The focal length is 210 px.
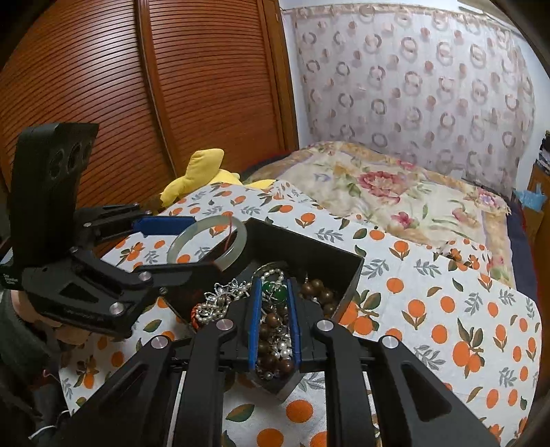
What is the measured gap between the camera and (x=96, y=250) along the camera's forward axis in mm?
635

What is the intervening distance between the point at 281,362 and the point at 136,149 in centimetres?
87.4

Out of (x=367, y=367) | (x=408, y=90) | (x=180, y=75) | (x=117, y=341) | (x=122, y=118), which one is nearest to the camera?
(x=367, y=367)

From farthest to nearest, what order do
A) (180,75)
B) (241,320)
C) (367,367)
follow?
(180,75) > (241,320) > (367,367)

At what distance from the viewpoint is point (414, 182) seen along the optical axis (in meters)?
0.884

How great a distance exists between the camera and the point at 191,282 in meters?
0.123

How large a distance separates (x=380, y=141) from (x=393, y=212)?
1.303 metres

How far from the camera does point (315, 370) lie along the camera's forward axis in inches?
2.67

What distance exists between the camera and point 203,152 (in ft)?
1.853

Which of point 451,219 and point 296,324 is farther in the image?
point 451,219

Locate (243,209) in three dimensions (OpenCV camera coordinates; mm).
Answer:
(-50, -37, 352)

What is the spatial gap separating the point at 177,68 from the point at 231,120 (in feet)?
1.277

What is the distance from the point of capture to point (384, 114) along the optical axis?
4.823ft

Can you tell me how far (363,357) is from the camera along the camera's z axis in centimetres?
6.5

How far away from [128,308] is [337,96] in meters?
2.154

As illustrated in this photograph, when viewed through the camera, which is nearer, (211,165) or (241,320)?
(241,320)

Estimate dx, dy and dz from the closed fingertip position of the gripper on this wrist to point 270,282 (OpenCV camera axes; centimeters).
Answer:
(-0.5, 1.6, 8.9)

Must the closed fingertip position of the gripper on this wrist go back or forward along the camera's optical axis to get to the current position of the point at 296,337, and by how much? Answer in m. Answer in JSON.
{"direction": "back", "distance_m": 0.052}

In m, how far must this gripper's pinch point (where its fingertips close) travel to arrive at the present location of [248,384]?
0.098

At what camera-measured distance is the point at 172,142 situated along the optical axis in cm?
73.6

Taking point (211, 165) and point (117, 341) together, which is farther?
point (211, 165)

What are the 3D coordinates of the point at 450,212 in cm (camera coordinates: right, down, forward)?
(76.4, -8.4, 67.9)

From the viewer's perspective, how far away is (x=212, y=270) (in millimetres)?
129

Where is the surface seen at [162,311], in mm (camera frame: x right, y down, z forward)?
(-132, 93, 214)

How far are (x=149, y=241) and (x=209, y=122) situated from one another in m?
0.730

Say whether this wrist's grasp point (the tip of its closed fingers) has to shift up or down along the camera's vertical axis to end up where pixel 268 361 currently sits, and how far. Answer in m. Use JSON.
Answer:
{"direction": "down", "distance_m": 0.062}

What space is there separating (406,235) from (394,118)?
1420mm
